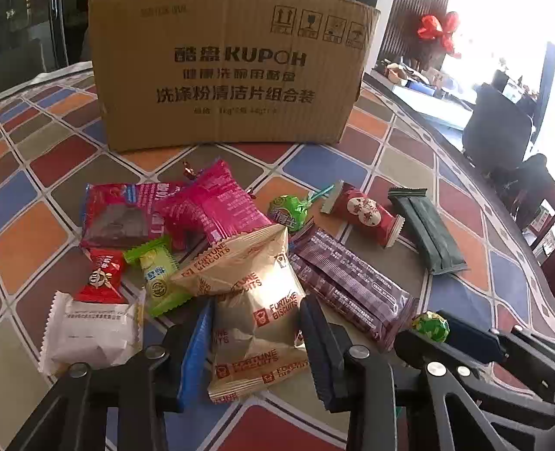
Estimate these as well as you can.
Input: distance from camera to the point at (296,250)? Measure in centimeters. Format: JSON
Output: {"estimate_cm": 16.3}
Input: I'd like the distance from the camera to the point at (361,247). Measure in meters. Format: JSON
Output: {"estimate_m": 0.185}
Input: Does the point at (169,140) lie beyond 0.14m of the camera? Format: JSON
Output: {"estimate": true}
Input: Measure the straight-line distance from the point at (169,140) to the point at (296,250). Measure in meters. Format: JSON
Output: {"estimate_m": 0.149}
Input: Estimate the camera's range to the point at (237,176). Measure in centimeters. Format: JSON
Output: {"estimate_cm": 21.2}
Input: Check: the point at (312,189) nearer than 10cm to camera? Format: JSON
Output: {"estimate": false}
